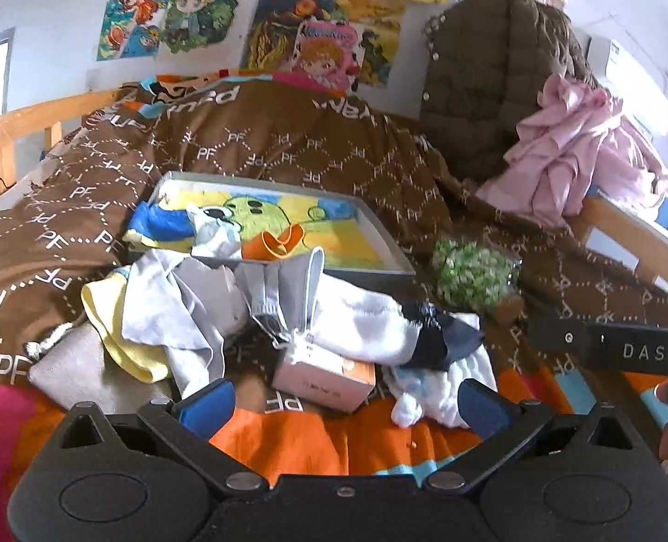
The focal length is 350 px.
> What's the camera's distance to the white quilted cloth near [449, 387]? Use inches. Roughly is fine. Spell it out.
eleven inches
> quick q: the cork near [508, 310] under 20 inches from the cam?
yes
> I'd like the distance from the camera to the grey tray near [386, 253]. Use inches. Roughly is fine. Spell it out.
twenty-one inches
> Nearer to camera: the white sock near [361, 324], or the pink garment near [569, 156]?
the white sock
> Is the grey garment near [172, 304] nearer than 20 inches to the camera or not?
yes
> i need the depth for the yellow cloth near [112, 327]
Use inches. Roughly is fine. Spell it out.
nine inches
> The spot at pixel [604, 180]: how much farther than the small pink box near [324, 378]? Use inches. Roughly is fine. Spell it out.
eleven inches
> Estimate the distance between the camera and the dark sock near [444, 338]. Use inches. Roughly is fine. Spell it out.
eleven inches
